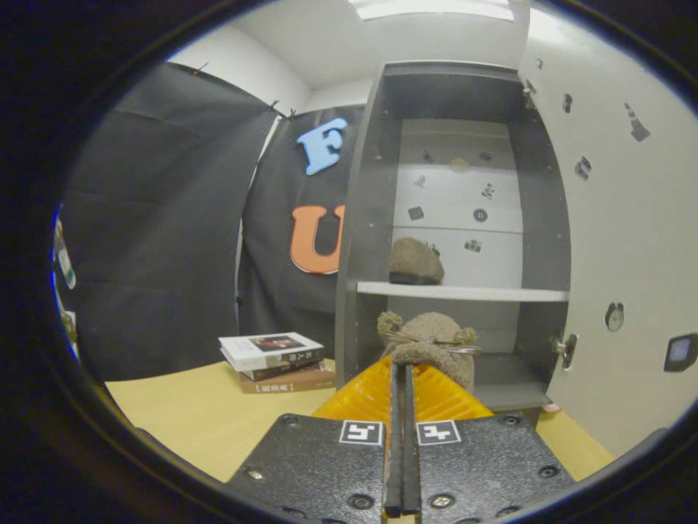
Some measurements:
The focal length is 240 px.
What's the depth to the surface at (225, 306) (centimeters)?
The surface at (225, 306) sits about 88.5 centimeters away.
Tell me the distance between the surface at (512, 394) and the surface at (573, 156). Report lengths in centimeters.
Approximately 42.2 centimeters.
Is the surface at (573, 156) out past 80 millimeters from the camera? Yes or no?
yes
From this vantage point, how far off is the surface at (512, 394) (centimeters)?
The surface at (512, 394) sits about 23.5 centimeters away.
